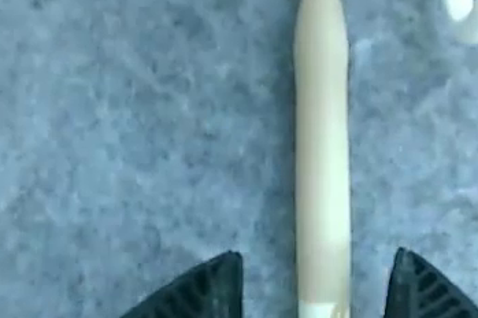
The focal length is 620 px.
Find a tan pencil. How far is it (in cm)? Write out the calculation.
Location: (321, 155)
Edge pixels: (296, 221), (350, 220)
Span in pixels = √((350 − 296)² + (221 − 220)²) = 54 px
Actual span ≈ 1.1 cm
Distance = focal length × actual span / span in pixels = 620 × 1.1 / 54 = 12.6 cm
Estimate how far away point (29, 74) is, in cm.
13.3
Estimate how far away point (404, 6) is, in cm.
13.2
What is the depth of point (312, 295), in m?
0.124
